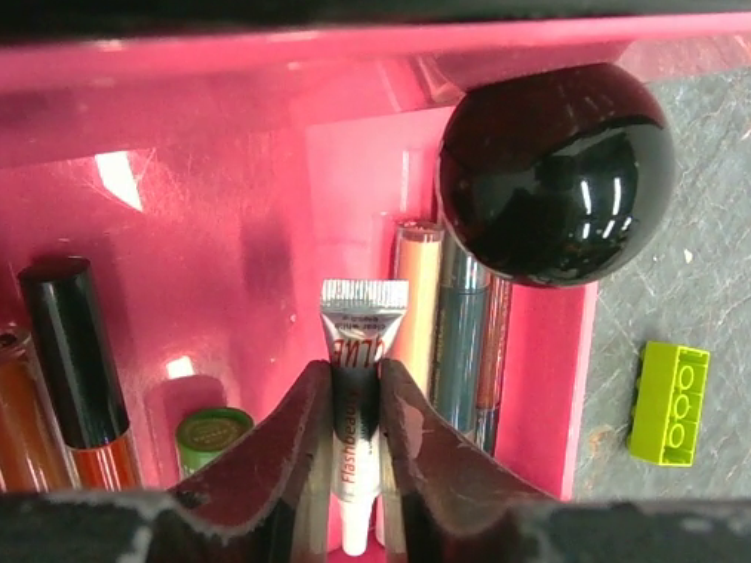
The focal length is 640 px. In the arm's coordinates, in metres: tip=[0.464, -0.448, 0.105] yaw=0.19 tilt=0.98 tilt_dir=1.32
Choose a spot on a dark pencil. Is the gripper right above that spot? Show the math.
Dark pencil: at (458, 350)
Going straight down, the gripper lands at: (221, 340)
Offset right in the picture ≈ 0.047 m
Offset up in the picture ≈ 0.000 m
Picture right, in the arm's axes = (cos(yaw), sin(yaw)) = (cos(0.19), sin(0.19)) = (0.982, 0.189)
Picture up, in the arm's axes = (-sin(yaw), cos(yaw)) = (-0.189, 0.982)
Move = offset right * picture right + offset up * picture up = 0.047 * (0.982, 0.189) + 0.000 * (-0.189, 0.982) = (0.046, 0.009) m
New position = tip + move = (0.464, -0.448) + (0.046, 0.009) = (0.510, -0.439) m
Length of the move = sqrt(0.046^2 + 0.009^2) = 0.047 m
Lined up (within 0.02 m)? 0.047 >= 0.02, so no
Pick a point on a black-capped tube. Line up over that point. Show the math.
Black-capped tube: at (73, 357)
Going straight down, the gripper lands at: (221, 340)
Offset right in the picture ≈ -0.058 m
Offset up in the picture ≈ 0.006 m (measured parallel to the ground, though from here the point appears below the landing spot)
Picture right, in the arm's axes = (cos(yaw), sin(yaw)) = (cos(0.19), sin(0.19)) = (0.982, 0.189)
Picture up, in the arm's axes = (-sin(yaw), cos(yaw)) = (-0.189, 0.982)
Move = offset right * picture right + offset up * picture up = -0.058 * (0.982, 0.189) + 0.006 * (-0.189, 0.982) = (-0.058, -0.005) m
New position = tip + move = (0.464, -0.448) + (-0.058, -0.005) = (0.406, -0.453) m
Length of the move = sqrt((-0.058)^2 + (-0.005)^2) = 0.058 m
Already lined up (within 0.02 m)? 0.058 >= 0.02, so no
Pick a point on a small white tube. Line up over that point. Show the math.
Small white tube: at (363, 317)
Going straight down, the gripper lands at: (221, 340)
Offset right in the picture ≈ -0.011 m (measured parallel to the ground, though from here the point appears right of the landing spot)
Offset up in the picture ≈ 0.014 m
Picture right, in the arm's axes = (cos(yaw), sin(yaw)) = (cos(0.19), sin(0.19)) = (0.982, 0.189)
Picture up, in the arm's axes = (-sin(yaw), cos(yaw)) = (-0.189, 0.982)
Move = offset right * picture right + offset up * picture up = -0.011 * (0.982, 0.189) + 0.014 * (-0.189, 0.982) = (-0.013, 0.012) m
New position = tip + move = (0.464, -0.448) + (-0.013, 0.012) = (0.451, -0.436) m
Length of the move = sqrt((-0.013)^2 + 0.012^2) = 0.018 m
Already lined up (within 0.02 m)? 0.018 < 0.02, so yes
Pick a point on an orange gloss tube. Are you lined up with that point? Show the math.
Orange gloss tube: at (14, 409)
Going straight down, the gripper lands at: (221, 340)
Offset right in the picture ≈ -0.069 m
Offset up in the picture ≈ -0.003 m
Picture right, in the arm's axes = (cos(yaw), sin(yaw)) = (cos(0.19), sin(0.19)) = (0.982, 0.189)
Picture up, in the arm's axes = (-sin(yaw), cos(yaw)) = (-0.189, 0.982)
Move = offset right * picture right + offset up * picture up = -0.069 * (0.982, 0.189) + (-0.003) * (-0.189, 0.982) = (-0.067, -0.016) m
New position = tip + move = (0.464, -0.448) + (-0.067, -0.016) = (0.397, -0.464) m
Length of the move = sqrt((-0.067)^2 + (-0.016)^2) = 0.069 m
Lined up (within 0.02 m)? 0.069 >= 0.02, so no
